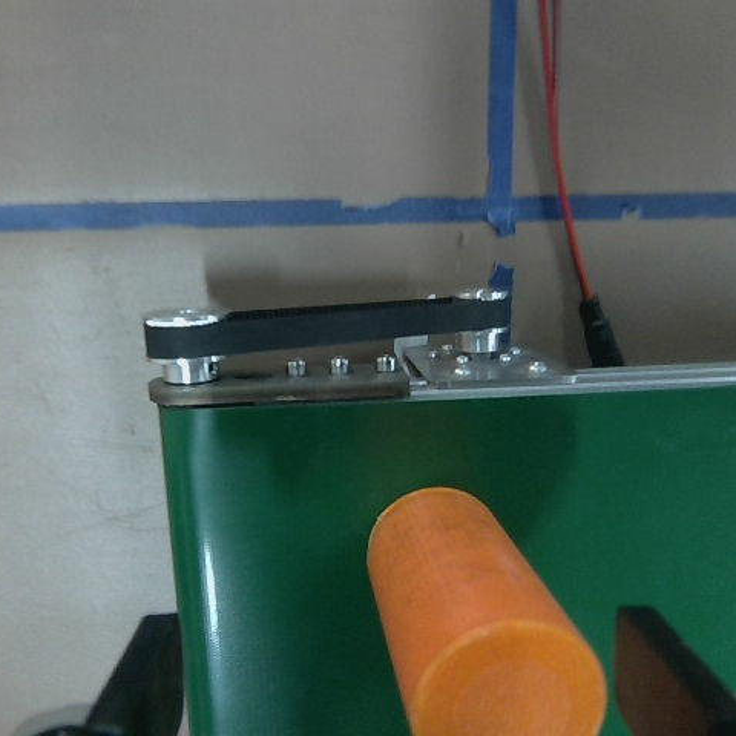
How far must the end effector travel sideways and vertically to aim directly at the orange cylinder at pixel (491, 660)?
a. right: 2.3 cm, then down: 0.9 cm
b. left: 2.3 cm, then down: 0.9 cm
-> a. right: 2.3 cm, then down: 0.9 cm
